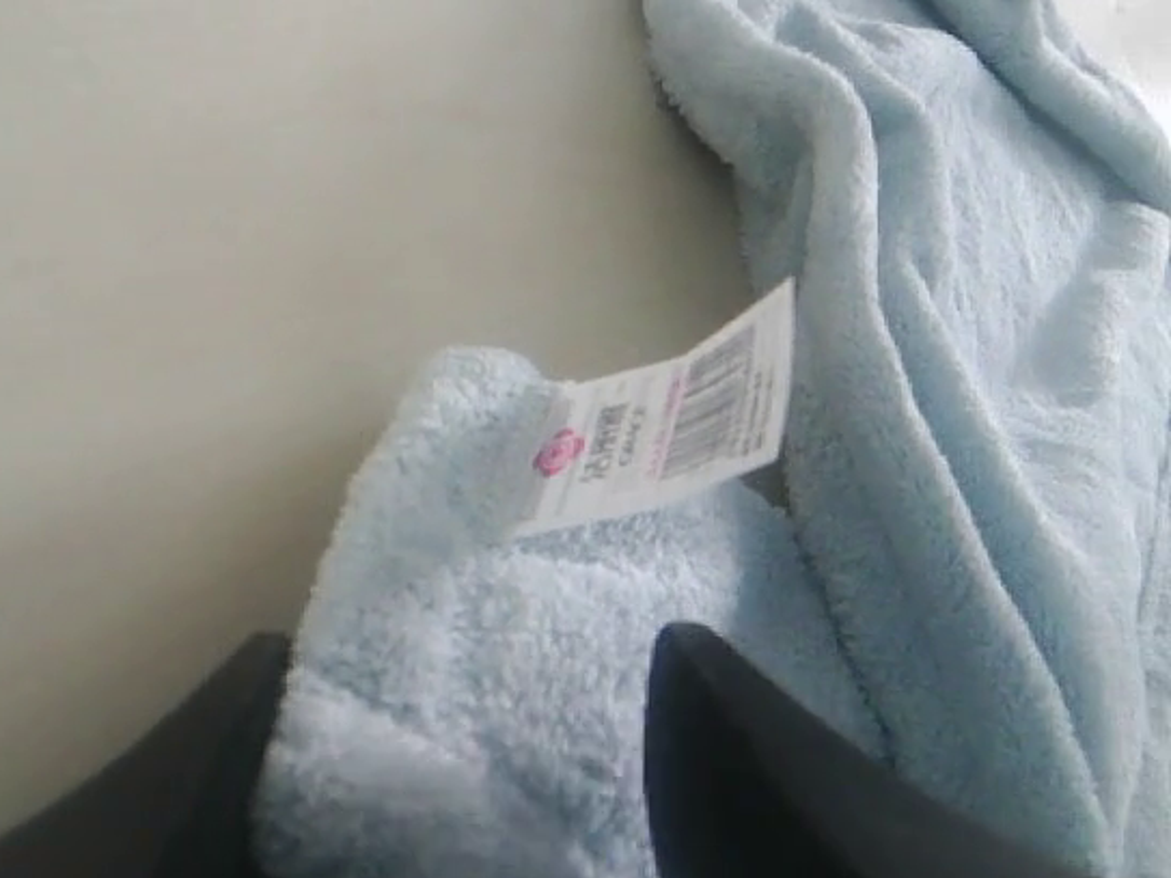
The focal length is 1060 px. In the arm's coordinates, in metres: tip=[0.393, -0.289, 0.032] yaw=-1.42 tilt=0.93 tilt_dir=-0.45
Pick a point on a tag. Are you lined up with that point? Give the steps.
Tag: pixel (665, 419)
Spot straight below the gripper: (491, 753)
Offset right in the image ≈ 0.025 m
Offset up in the image ≈ 0.045 m
Image right, in the arm's axes = (cos(yaw), sin(yaw)) = (cos(-1.42), sin(-1.42)) = (0.150, -0.989)
Image up, in the arm's axes = (-sin(yaw), cos(yaw)) = (0.989, 0.150)
Move = offset right × image right + offset up × image up = 0.025 × (0.150, -0.989) + 0.045 × (0.989, 0.150) = (0.048, -0.018) m
Goal = tip + move = (0.393, -0.289) + (0.048, -0.018) = (0.441, -0.307) m
Distance to move = √(0.048² + (-0.018)²) = 0.051 m
Lined up (within 0.02 m)? 0.051 ≥ 0.02, so no
